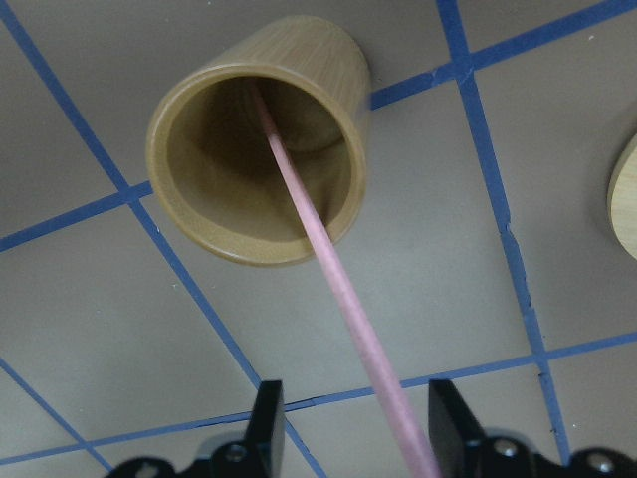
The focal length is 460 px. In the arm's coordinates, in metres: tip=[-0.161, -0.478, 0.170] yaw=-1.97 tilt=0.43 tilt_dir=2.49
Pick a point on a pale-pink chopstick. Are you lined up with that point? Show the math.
Pale-pink chopstick: pixel (414, 447)
Spot straight below the gripper: (366, 203)
Error right in the picture ≈ 0.017 m
Error up in the picture ≈ 0.013 m (measured parallel to the ground, though from here the point appears below the landing spot)
Picture right, in the arm's axes = (cos(yaw), sin(yaw)) = (cos(-1.97), sin(-1.97)) = (-0.389, -0.921)
Picture up, in the arm's axes = (-sin(yaw), cos(yaw)) = (0.921, -0.389)
Move = error right × picture right + error up × picture up = 0.017 × (-0.389, -0.921) + 0.013 × (0.921, -0.389) = (0.005, -0.021) m
Target = tip + move = (-0.161, -0.478) + (0.005, -0.021) = (-0.156, -0.499) m
Length of the move = √(0.005² + (-0.021)²) = 0.022 m
Lined up (within 0.02 m)? 0.022 ≥ 0.02, so no
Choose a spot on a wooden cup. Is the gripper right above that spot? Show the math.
Wooden cup: pixel (215, 176)
Spot straight below the gripper: (366, 203)
Error right in the picture ≈ -0.069 m
Error up in the picture ≈ 0.051 m
Picture right, in the arm's axes = (cos(yaw), sin(yaw)) = (cos(-1.97), sin(-1.97)) = (-0.389, -0.921)
Picture up, in the arm's axes = (-sin(yaw), cos(yaw)) = (0.921, -0.389)
Move = error right × picture right + error up × picture up = -0.069 × (-0.389, -0.921) + 0.051 × (0.921, -0.389) = (0.074, 0.044) m
Target = tip + move = (-0.161, -0.478) + (0.074, 0.044) = (-0.087, -0.434) m
Length of the move = √(0.074² + 0.044²) = 0.086 m
Lined up (within 0.02 m)? 0.086 ≥ 0.02, so no
